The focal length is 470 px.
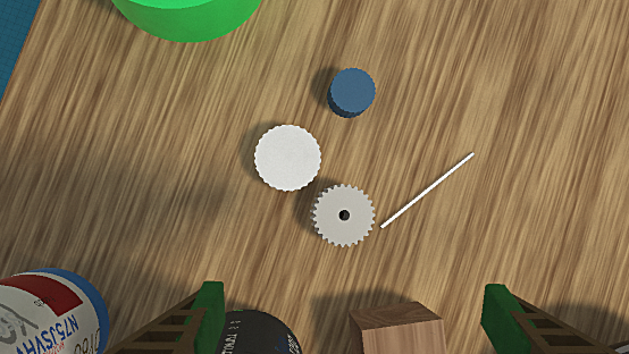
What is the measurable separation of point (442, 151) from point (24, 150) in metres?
0.233

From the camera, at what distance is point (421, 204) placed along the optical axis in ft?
0.899

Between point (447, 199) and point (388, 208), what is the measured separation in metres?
0.036

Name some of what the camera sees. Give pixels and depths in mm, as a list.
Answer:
- gear (352, 216): 250 mm
- block (399, 344): 228 mm
- cap (287, 158): 251 mm

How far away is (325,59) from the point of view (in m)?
0.273

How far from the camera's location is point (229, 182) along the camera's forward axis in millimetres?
265

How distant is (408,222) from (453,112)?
0.071 m

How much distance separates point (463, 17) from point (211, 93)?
0.157 metres

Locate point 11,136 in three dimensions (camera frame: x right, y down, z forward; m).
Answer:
(-0.163, -0.022, 0.255)

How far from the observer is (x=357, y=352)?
0.818 ft

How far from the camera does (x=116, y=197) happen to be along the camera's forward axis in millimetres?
259

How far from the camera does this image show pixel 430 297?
0.272 m

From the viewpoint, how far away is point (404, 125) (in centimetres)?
27.5

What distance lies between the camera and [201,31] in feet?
0.824

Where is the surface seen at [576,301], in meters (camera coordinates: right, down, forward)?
(0.158, 0.075, 0.280)
